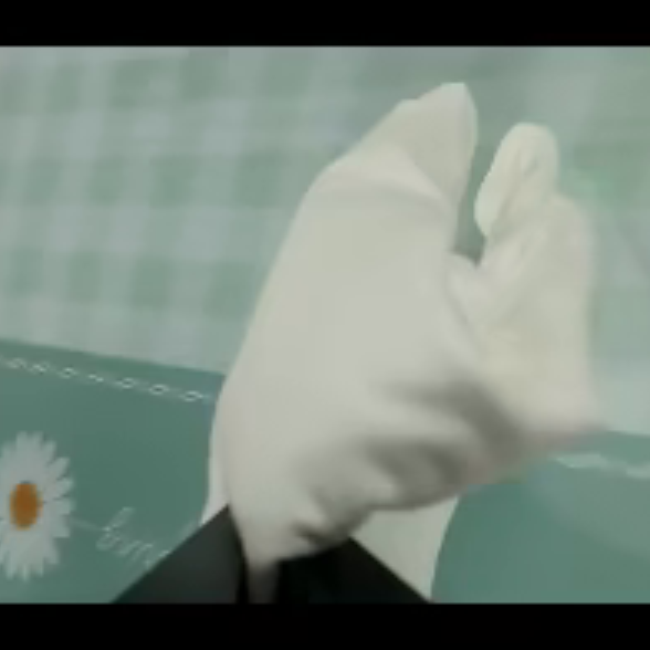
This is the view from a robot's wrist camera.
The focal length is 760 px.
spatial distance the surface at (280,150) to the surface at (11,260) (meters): 0.28
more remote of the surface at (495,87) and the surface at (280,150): surface at (280,150)
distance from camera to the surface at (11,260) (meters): 0.66
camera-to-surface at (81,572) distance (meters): 0.58
